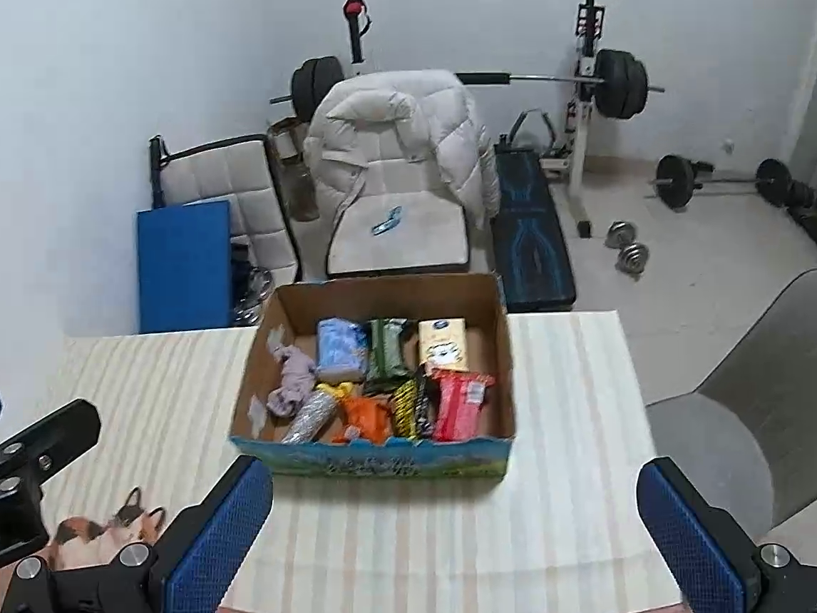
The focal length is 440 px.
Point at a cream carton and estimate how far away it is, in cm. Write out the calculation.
Pixel: (444, 344)
Endpoints: (418, 347), (466, 344)
Size in pixels = √((466 − 418)² + (347 − 344)²) = 48 px
True size ≈ 6.4 cm
Depth = focal length × true size / size in pixels = 440 × 6.4 / 48 = 58.7 cm
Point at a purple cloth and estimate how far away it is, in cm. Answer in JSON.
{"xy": [294, 382], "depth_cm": 56.6}
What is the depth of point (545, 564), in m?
0.45
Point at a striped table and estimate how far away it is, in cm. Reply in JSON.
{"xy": [564, 492], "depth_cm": 50.5}
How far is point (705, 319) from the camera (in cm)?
155.2
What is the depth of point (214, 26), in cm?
112.2
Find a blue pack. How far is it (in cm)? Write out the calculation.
Pixel: (341, 342)
Endpoints: (317, 350), (367, 350)
Size in pixels = 367 − 317 = 50 px
True size ≈ 7.2 cm
Depth = focal length × true size / size in pixels = 440 × 7.2 / 50 = 63.4 cm
